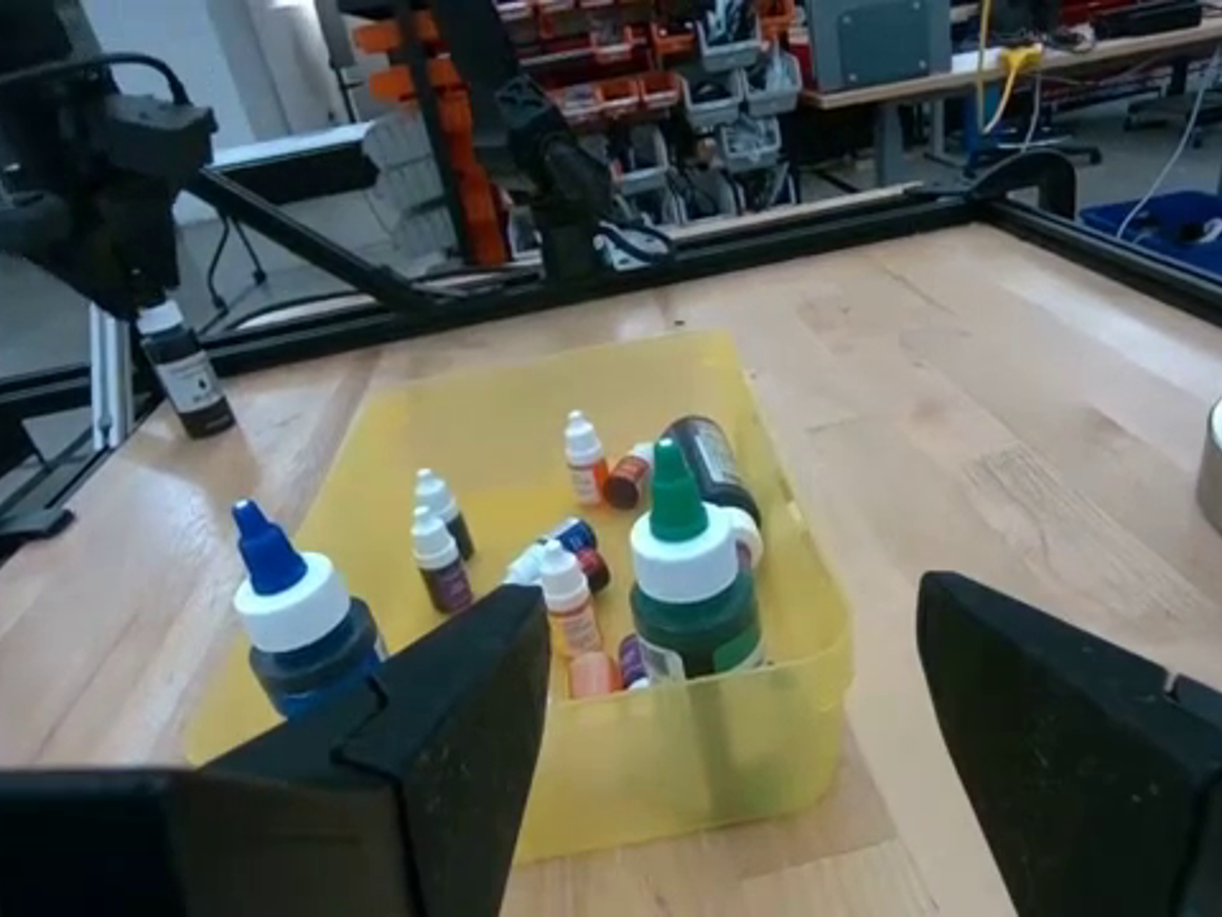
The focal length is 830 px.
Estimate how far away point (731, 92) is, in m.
1.906
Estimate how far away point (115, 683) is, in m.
0.357
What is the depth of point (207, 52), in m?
3.688
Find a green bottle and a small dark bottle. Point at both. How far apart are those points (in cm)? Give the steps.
Green bottle: at (696, 622), depth ≈ 19.4 cm
Small dark bottle: at (182, 365), depth ≈ 55.8 cm
Gap in the image plane ≈ 34.8 cm
Depth gap = 55.8 - 19.4 = 36.4 cm
Straight-line distance = sqrt(gap in the image plane^2 + depth gap^2) = sqrt(34.8^2 + 36.4^2) = 50.4 cm
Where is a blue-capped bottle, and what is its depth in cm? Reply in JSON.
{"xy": [311, 627], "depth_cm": 20.8}
